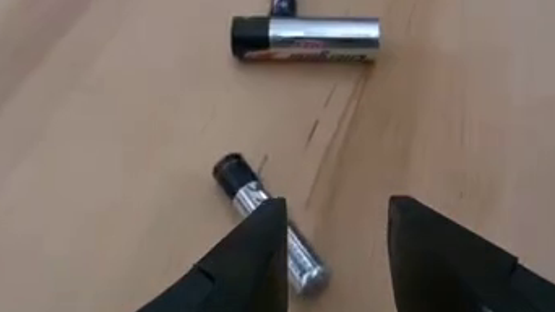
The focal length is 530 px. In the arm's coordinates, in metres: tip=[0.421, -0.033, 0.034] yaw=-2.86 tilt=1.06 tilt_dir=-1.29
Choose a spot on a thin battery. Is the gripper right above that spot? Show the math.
Thin battery: at (304, 264)
Spot straight below the gripper: (323, 276)
Gap right in the image ≈ -0.005 m
Gap up in the image ≈ 0.002 m
Image right, in the arm's axes = (cos(yaw), sin(yaw)) = (cos(-2.86), sin(-2.86)) = (-0.961, -0.278)
Image up, in the arm's axes = (-sin(yaw), cos(yaw)) = (0.278, -0.961)
Move = gap right × image right + gap up × image up = -0.005 × (-0.961, -0.278) + 0.002 × (0.278, -0.961) = (0.005, -0.001) m
New position = tip + move = (0.421, -0.033) + (0.005, -0.001) = (0.426, -0.034) m
Distance to move = √(0.005² + (-0.001)²) = 0.005 m
Lined up (within 0.02 m)? 0.005 < 0.02, so yes
